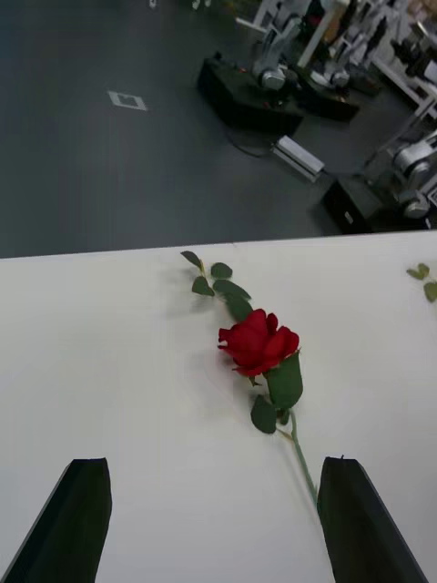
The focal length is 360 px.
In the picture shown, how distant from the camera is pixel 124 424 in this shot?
34.8cm

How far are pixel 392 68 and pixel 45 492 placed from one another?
6.349 metres

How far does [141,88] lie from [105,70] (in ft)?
0.861

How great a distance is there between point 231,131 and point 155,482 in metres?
2.618

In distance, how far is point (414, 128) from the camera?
3910mm

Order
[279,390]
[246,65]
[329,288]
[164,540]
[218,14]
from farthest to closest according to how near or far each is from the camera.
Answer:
[218,14] > [246,65] > [329,288] > [279,390] > [164,540]

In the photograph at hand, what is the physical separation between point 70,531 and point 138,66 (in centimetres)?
310.5

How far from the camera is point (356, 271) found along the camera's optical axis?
68.6 cm

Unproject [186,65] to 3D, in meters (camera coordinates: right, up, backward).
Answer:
(-0.255, 1.909, -2.977)

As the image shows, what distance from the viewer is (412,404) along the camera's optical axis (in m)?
0.529

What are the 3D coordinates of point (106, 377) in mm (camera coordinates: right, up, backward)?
(-113, -89, -368)

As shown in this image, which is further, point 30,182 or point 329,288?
point 30,182

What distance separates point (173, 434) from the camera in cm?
36.1

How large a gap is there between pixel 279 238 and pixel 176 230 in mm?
624

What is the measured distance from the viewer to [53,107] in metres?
1.921

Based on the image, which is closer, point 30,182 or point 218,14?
point 30,182

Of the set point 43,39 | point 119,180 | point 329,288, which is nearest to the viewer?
point 329,288

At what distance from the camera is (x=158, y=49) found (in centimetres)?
294.3

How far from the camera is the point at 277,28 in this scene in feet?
11.164

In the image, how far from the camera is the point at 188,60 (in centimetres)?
304.8

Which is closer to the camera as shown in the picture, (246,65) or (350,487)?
(350,487)

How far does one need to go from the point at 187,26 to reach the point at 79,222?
3.080 m

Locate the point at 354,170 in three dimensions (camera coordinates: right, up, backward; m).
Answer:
(1.187, 1.041, -3.053)
